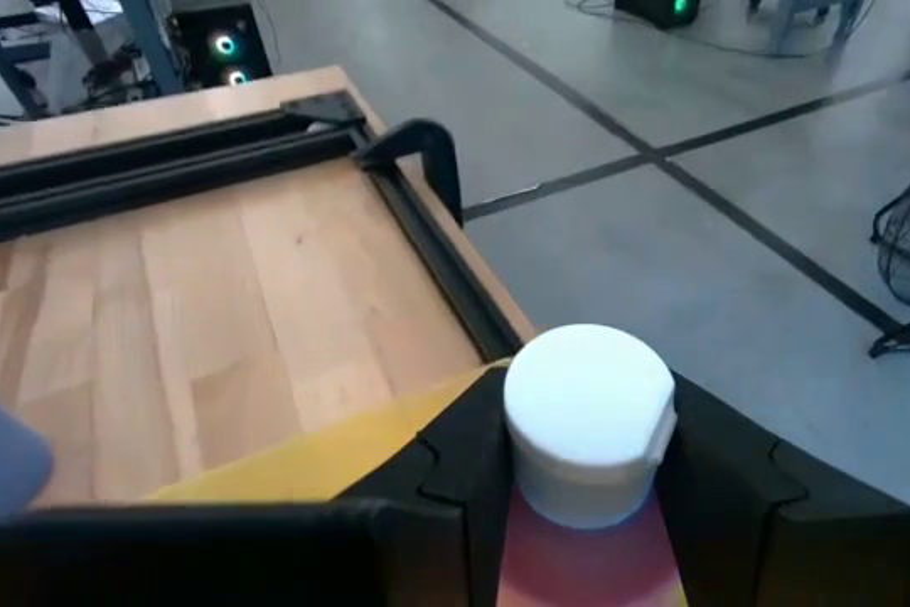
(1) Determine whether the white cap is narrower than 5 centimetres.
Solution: Yes.
